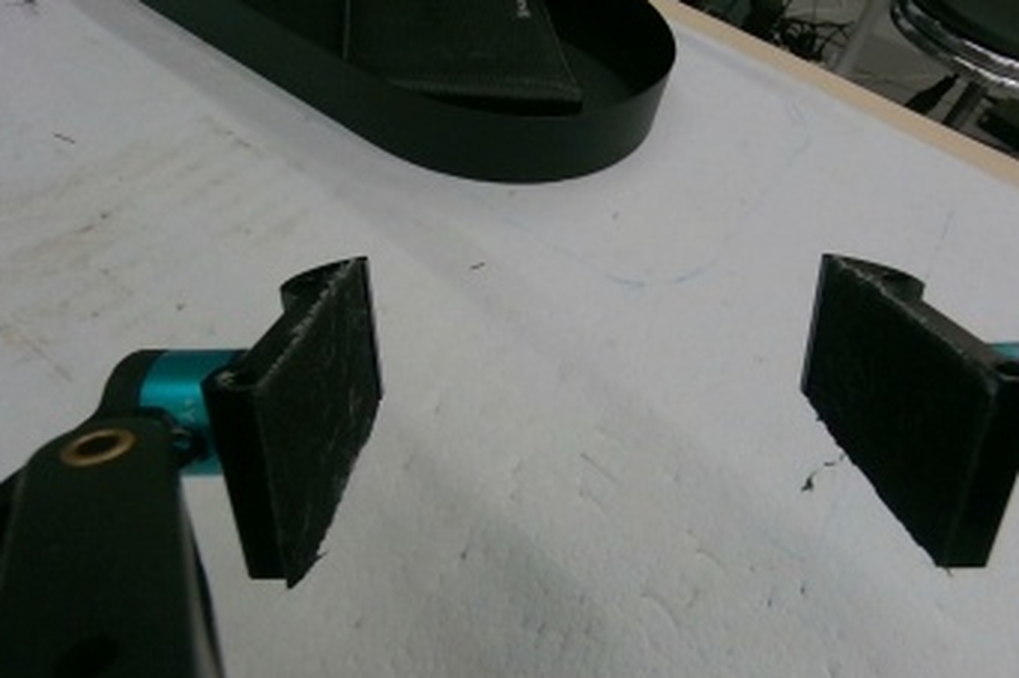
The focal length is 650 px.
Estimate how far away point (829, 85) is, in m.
0.360
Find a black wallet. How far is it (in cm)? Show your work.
Pixel: (449, 34)
Opposite edges: (345, 44), (560, 44)
Apparent size = 560 - 345 = 215 px
Real size ~ 9.4 cm
Depth = focal length * real size / apparent size = 650 * 9.4 / 215 = 28.4 cm
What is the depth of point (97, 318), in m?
0.182
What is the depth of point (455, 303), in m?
0.207
